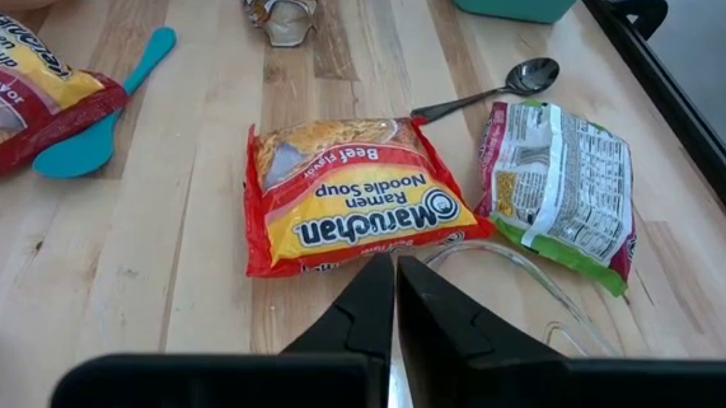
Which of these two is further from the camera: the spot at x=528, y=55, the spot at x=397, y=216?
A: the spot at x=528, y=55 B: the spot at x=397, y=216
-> A
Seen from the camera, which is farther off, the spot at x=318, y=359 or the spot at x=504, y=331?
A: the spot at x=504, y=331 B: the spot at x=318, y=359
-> A
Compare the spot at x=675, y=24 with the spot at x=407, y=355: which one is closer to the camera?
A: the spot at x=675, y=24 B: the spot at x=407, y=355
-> B
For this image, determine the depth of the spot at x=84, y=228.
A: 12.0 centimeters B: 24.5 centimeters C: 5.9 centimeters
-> B
